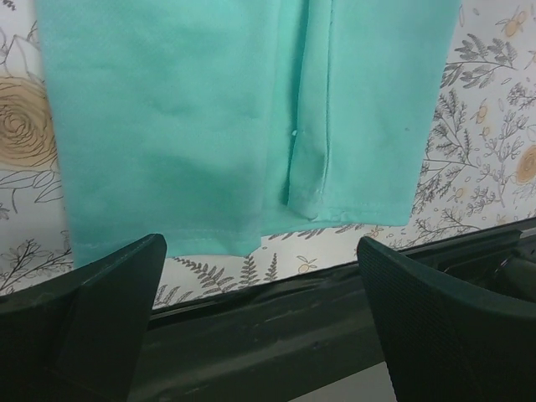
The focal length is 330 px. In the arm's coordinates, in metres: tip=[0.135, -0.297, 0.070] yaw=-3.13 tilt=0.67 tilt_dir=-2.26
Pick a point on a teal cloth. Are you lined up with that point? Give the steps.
Teal cloth: pixel (220, 123)
Going straight down, the gripper lands at: (227, 213)
Gap right in the picture ≈ 0.002 m
Gap up in the picture ≈ 0.048 m
Picture right, in the arm's axes = (cos(yaw), sin(yaw)) = (cos(-3.13), sin(-3.13)) = (-1.000, -0.012)
Picture up, in the arm's axes = (-sin(yaw), cos(yaw)) = (0.012, -1.000)
Move = gap right × picture right + gap up × picture up = 0.002 × (-1.000, -0.012) + 0.048 × (0.012, -1.000) = (-0.001, -0.048) m
Goal = tip + move = (0.135, -0.297) + (-0.001, -0.048) = (0.134, -0.345) m
Distance to move = √((-0.001)² + (-0.048)²) = 0.048 m
Lined up (within 0.02 m)? 0.048 ≥ 0.02, so no
